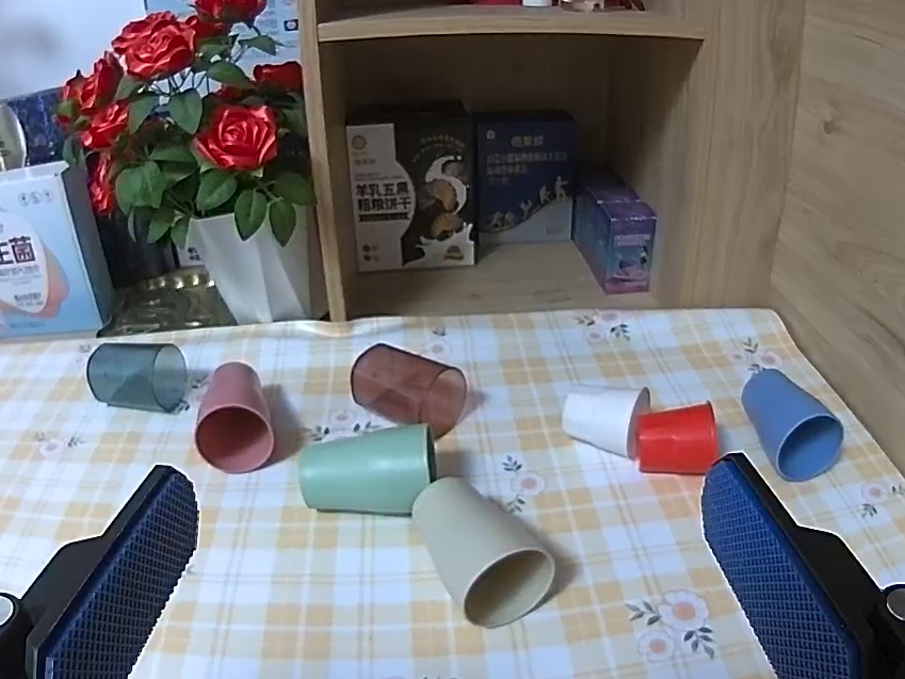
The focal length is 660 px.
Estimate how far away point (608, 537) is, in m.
0.464
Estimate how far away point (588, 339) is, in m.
0.714
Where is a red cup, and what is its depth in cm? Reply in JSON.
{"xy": [676, 441], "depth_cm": 49.6}
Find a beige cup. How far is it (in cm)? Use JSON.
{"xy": [463, 518], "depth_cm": 41.9}
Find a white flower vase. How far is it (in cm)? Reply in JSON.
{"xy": [268, 283], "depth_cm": 71.9}
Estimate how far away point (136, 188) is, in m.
0.570
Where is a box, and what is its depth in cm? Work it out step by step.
Position in the image: (528, 152)
Edge pixels: (524, 112), (529, 242)
Apparent size = sqrt((529 - 524)^2 + (242 - 112)^2) = 130 px
True size: about 19.6 cm
Depth = focal length * true size / apparent size = 660 * 19.6 / 130 = 99.5 cm
